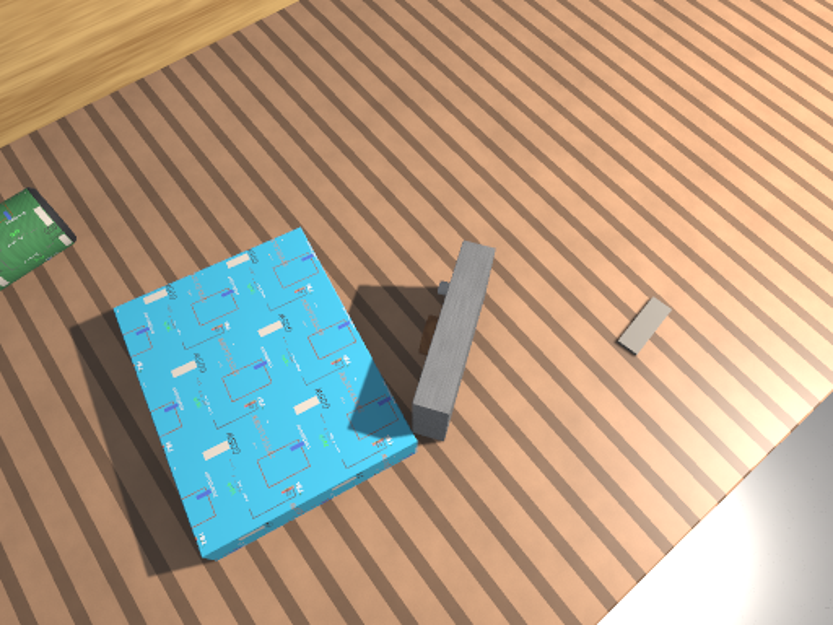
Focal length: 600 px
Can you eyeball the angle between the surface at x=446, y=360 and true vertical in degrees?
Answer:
90
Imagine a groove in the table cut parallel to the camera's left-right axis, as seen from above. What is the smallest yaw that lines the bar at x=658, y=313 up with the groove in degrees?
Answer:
49
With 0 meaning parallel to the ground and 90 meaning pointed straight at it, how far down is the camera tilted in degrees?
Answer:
64
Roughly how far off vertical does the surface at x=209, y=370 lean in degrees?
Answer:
90
